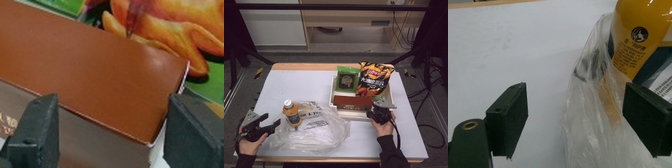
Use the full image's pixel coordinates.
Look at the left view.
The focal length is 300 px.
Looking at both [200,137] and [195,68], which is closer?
[200,137]

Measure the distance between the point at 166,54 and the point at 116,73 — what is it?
0.115 ft

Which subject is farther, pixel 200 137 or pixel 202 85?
pixel 202 85

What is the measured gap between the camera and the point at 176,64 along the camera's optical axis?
0.406 feet

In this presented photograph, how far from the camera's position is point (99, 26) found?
0.530 ft

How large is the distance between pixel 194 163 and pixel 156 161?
74 mm

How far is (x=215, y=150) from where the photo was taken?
0.071m

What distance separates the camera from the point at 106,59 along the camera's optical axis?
0.113 m

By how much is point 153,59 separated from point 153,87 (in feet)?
0.057

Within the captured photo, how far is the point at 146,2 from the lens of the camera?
142mm

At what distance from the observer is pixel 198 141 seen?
78 mm

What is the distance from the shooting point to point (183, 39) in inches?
5.38

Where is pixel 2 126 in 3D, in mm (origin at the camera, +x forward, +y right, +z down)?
(139, -53, 20)

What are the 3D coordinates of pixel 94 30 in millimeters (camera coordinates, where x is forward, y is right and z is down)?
(130, -8, -23)

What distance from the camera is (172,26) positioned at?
0.453ft

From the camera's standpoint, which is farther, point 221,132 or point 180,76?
point 180,76

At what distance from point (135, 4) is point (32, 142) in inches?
3.83

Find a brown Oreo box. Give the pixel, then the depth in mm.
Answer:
[3,51], 127 mm
